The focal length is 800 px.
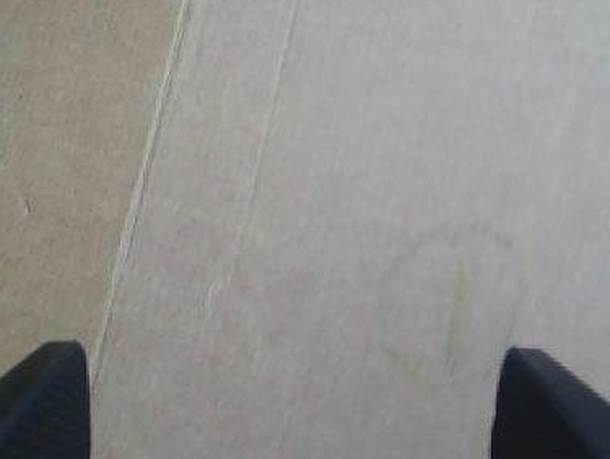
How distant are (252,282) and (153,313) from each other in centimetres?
3.9

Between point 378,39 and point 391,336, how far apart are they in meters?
0.109

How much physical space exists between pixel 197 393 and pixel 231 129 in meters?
0.098

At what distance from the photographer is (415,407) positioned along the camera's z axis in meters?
0.270

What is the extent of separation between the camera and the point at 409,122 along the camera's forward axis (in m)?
0.290

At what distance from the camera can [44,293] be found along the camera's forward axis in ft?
1.013

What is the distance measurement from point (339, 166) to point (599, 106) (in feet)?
0.299

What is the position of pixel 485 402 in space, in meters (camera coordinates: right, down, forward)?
(0.058, 0.056, 0.266)

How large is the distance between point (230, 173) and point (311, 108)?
39mm

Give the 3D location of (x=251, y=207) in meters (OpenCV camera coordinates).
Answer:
(-0.020, -0.008, 0.296)

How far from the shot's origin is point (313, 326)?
0.926 ft

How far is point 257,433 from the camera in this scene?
27.9 centimetres

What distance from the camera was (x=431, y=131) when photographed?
28.7 centimetres

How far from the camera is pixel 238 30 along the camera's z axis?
12.28 inches

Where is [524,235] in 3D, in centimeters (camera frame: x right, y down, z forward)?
(7.4, 0.2, 27.4)

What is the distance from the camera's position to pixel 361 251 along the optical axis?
284 millimetres

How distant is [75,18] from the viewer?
1.085 ft

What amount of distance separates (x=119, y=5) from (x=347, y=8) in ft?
0.313
